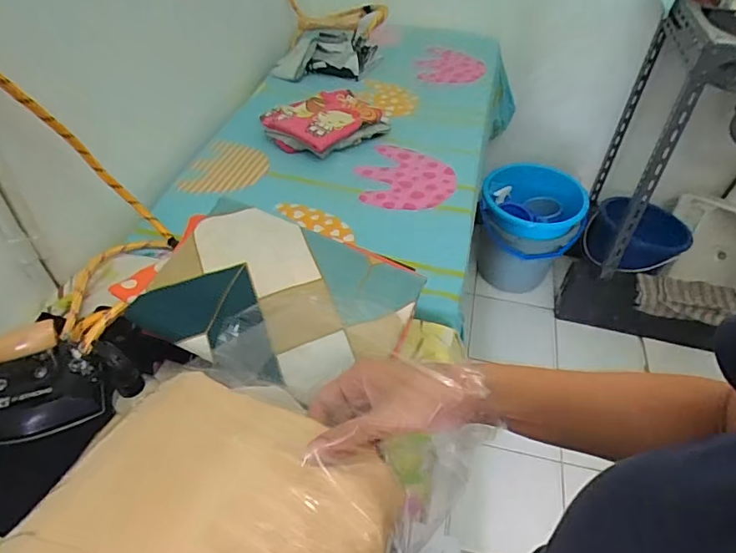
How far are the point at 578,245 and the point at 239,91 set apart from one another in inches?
46.51

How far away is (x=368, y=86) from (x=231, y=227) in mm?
789

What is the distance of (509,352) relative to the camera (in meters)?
1.855

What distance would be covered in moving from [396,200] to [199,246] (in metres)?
0.454

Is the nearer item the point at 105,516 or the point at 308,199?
the point at 105,516

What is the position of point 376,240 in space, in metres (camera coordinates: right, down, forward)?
(0.018, -0.076, 1.019)

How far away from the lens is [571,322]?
5.865 ft

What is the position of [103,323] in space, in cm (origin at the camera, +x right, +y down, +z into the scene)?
(-33.5, 6.0, 62.0)

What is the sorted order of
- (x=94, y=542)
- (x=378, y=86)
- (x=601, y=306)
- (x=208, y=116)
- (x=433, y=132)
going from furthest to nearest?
(x=601, y=306)
(x=433, y=132)
(x=378, y=86)
(x=208, y=116)
(x=94, y=542)

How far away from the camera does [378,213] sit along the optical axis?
3.147ft

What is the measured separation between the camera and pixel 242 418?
0.362m

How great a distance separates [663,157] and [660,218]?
0.301 metres

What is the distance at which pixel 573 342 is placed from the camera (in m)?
1.806

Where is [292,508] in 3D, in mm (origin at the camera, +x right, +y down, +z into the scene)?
(-49, 149, 315)

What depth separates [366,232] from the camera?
1.003 meters

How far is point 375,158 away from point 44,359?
71.6 centimetres

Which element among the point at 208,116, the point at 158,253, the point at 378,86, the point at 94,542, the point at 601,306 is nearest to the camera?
the point at 94,542

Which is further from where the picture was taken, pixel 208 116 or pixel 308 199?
pixel 208 116

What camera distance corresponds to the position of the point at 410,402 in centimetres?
35.3

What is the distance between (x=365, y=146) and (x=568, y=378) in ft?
2.677

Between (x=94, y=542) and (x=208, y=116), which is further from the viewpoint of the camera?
(x=208, y=116)

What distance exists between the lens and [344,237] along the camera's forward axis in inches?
34.96

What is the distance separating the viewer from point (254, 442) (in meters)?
0.346
